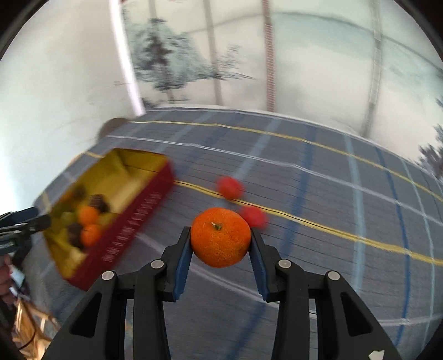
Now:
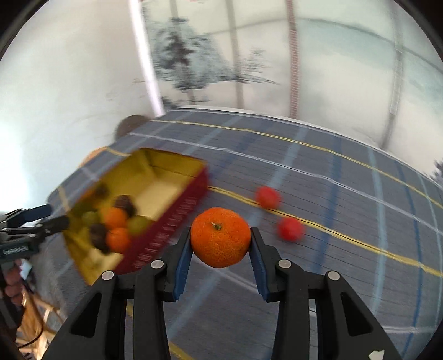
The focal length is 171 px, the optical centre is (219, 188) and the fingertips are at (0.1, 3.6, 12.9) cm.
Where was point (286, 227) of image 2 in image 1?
[248, 217]
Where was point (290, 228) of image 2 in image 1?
[252, 217]
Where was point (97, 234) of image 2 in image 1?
[73, 233]
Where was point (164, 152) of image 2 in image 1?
[137, 151]
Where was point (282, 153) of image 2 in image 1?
[251, 144]
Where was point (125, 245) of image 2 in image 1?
[96, 240]
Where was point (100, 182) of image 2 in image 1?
[77, 183]
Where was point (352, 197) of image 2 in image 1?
[325, 184]
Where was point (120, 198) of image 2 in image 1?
[94, 198]
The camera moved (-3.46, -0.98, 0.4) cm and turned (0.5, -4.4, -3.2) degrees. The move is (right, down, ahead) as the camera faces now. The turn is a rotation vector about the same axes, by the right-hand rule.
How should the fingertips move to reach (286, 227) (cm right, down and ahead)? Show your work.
In image 1: (248, 217)
Lens distortion: too large to triangulate
Depth by eye ≈ 18.5 cm
Right of the camera ≈ 7.8 cm
Down from the camera ≈ 4.6 cm
Offset = (right, down, depth) - fingertips = (7.8, 4.6, 18.5) - (0.1, 3.6, 12.9) = (7.7, 1.0, 5.6) cm
Between the fingers? no
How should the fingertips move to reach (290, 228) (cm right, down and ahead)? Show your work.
In image 1: (252, 217)
Lens distortion: too large to triangulate
Depth by eye ≈ 18.3 cm
Right of the camera ≈ 8.3 cm
Down from the camera ≈ 4.7 cm
Offset = (right, down, depth) - fingertips = (8.3, 4.7, 18.3) - (0.1, 3.6, 12.9) = (8.2, 1.1, 5.4) cm
Between the fingers? no
